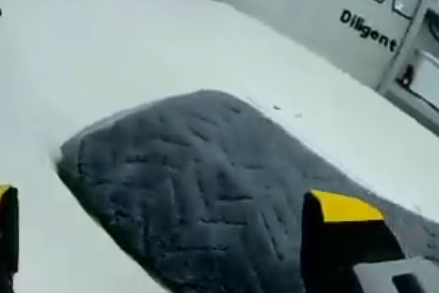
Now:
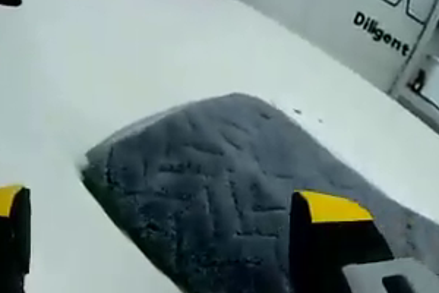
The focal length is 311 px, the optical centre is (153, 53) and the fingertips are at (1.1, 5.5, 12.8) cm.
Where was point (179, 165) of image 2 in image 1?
[145, 156]
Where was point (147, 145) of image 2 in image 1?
[116, 138]
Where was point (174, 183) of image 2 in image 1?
[141, 173]
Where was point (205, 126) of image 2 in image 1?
[173, 120]
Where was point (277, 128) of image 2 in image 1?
[248, 121]
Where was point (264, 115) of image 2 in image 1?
[234, 109]
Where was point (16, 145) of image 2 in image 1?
out of view
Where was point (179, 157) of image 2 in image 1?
[145, 148]
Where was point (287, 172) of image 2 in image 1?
[258, 163]
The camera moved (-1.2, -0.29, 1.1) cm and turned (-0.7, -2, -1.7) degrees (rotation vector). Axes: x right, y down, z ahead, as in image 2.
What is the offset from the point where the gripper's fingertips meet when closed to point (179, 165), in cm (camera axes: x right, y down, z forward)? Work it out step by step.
Match in image 1: (145, 156)
Lens distortion: too large to triangulate
Estimated depth ≈ 14.1 cm
Right of the camera ≈ 1.2 cm
Down from the camera ≈ 5.3 cm
From the fingertips = (right, down, depth) − fingertips = (1.2, 5.3, 14.1) − (1.1, 5.5, 12.8) = (0.1, -0.2, 1.3) cm
Would closing now pinch that exact spot? maybe
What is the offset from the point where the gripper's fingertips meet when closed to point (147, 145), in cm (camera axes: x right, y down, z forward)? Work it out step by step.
Match in image 1: (116, 138)
Lens distortion: small
With the camera's turn undone = (116, 138) rotated by (0.7, 2, 1.7) degrees = (125, 133)
Disparity in x = 125 − 147 = -22 px
Pixels from centre = 125 − 153 = -28 px
Depth = (focal length × move right − pixels from centre × move ahead) ÷ disparity = (311 × (-1.2) − (-28) × 1.1) ÷ (-22) = (-373.2 − (-30.8)) ÷ (-22) = -342.4 ÷ (-22) = 15.6 cm
Right of the camera = (x − centre x) × depth ÷ focal length = (147 − 153) × 15.6 ÷ 311 = -0.3 cm
Down from the camera = (y − centre y) × depth ÷ focal length = (145 − 53) × 15.6 ÷ 311 = 4.6 cm
From the fingertips = (right, down, depth) − fingertips = (-0.3, 4.6, 15.6) − (1.1, 5.5, 12.8) = (-1.4, -0.9, 2.8) cm
Would closing now pinch that exact spot? no
